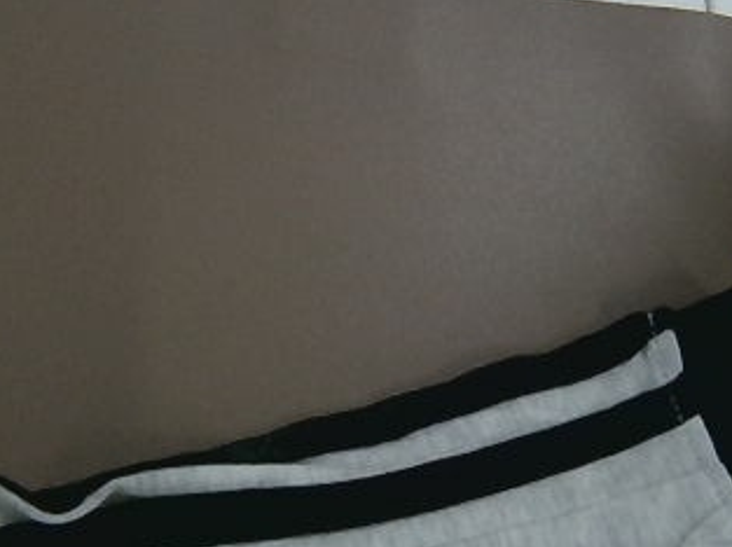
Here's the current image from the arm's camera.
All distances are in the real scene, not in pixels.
As the crow flies, the spot at pixel <298, 440> to the spot at pixel <71, 115> is 3.9 inches.
By my estimate, the spot at pixel <443, 61> is 12.1 inches from the camera.
The estimated distance from the spot at pixel <443, 61> to the spot at pixel <106, 492> is 5.9 inches.
In camera coordinates, the spot at pixel <178, 466> has a depth of 9.7 inches.
